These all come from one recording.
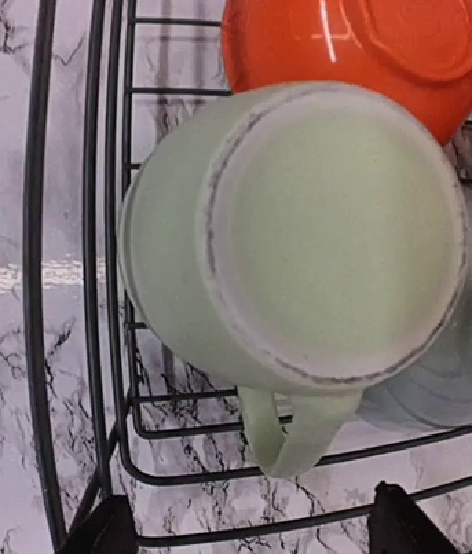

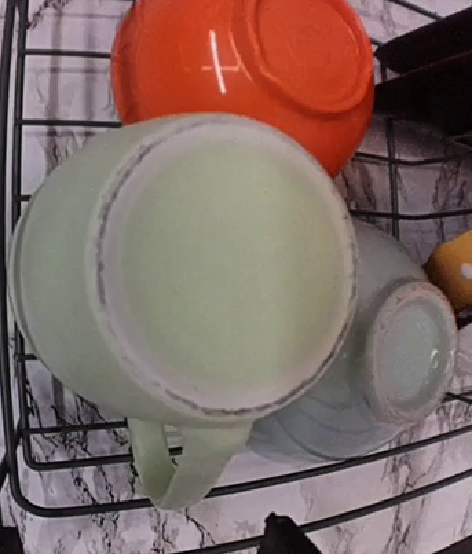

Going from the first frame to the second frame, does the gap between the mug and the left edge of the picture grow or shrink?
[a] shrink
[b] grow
[a]

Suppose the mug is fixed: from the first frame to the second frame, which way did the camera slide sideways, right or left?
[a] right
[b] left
[a]

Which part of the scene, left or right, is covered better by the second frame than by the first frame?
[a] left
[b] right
[b]

